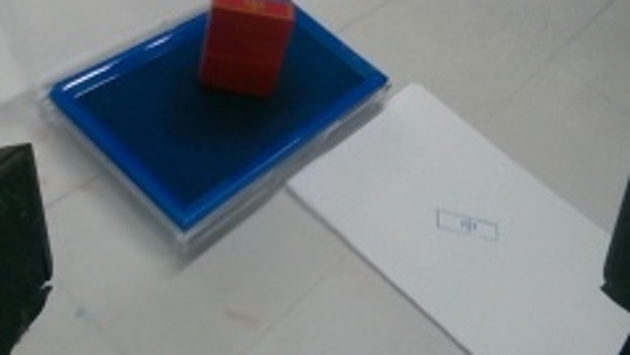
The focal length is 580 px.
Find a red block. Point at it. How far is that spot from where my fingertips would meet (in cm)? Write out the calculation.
Where the fingertips would meet: pixel (314, 195), depth ≈ 10.8 cm
Red block: pixel (247, 38), depth ≈ 23.0 cm
Forward = object depth - fingertip depth = 23.0 - 10.8 = 12.2 cm
Right of the fingertips ≈ -2.1 cm
Down from the fingertips ≈ -6.8 cm
Distance = √(forward² + right² + down²) = √(12.2² + (-2.1)² + (-6.8)²) = 14.1 cm
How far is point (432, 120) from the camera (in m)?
0.294
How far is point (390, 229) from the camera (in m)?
0.250
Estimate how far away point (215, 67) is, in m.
0.242
